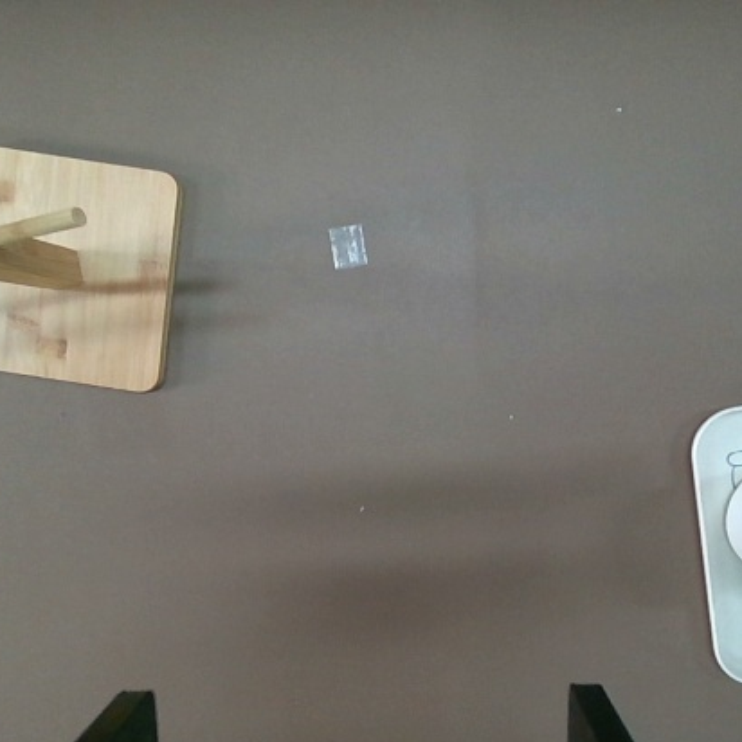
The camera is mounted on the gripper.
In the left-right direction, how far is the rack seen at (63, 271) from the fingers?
23.5 cm to the left
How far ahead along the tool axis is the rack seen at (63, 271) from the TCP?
About 33.8 cm
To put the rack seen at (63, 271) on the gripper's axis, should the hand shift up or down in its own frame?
Up
